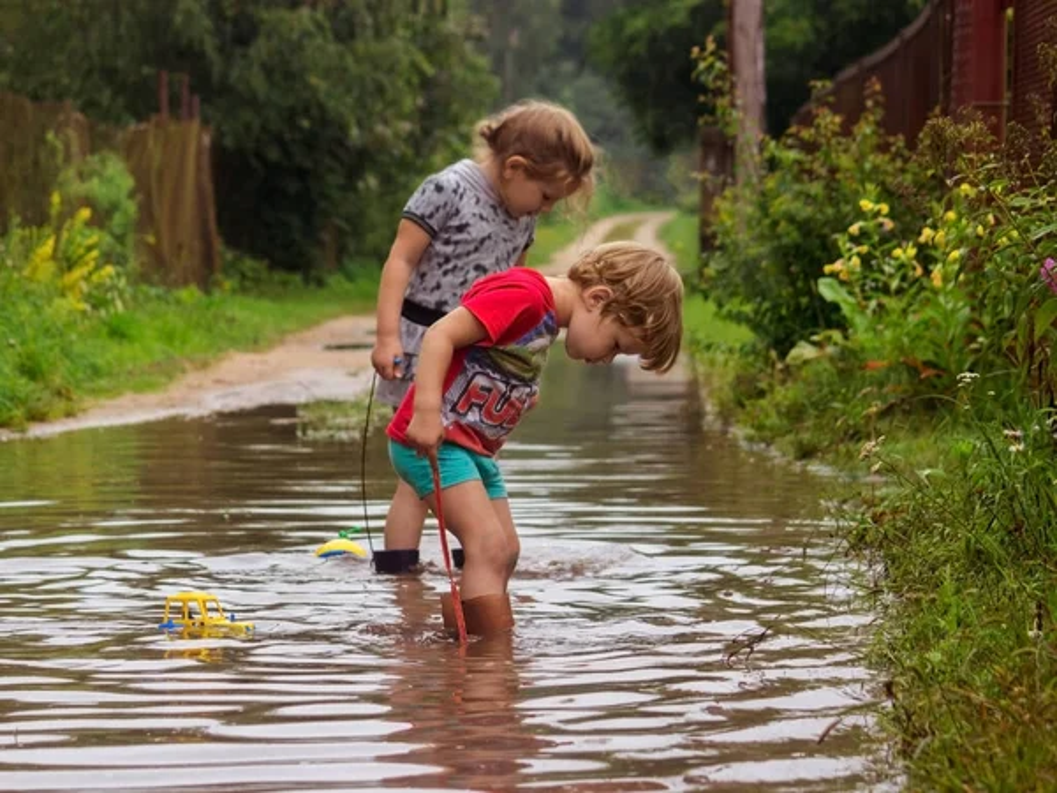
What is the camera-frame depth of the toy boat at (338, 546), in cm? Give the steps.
Edge pixels: (314, 551), (368, 552)
True size across the line of sight ≈ 18.4 cm
Apparent size = sqrt((368 - 314)^2 + (552 - 551)^2) = 54 px
Focal length ≈ 2280 px
Distance from the camera = focal length * true size / apparent size = 2280 * 18.4 / 54 = 776.9 cm
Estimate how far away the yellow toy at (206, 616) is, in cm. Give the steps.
Edge pixels: (159, 623), (254, 628)
True size across the line of sight ≈ 26.1 cm
Apparent size = sqrt((254 - 159)^2 + (628 - 623)^2) = 95 px
Distance from the camera = focal length * true size / apparent size = 2280 * 26.1 / 95 = 626.4 cm
